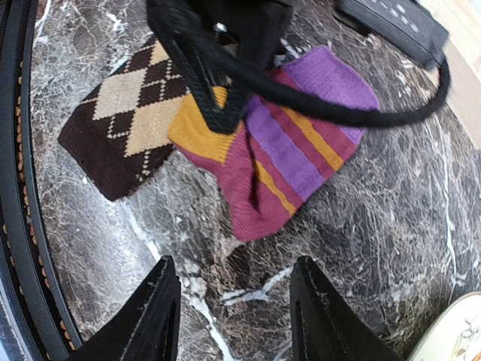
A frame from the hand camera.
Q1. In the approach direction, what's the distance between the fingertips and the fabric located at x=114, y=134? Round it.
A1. 4in

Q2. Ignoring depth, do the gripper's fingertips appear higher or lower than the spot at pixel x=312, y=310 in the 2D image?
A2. higher

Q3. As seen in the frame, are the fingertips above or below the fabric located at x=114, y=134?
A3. below

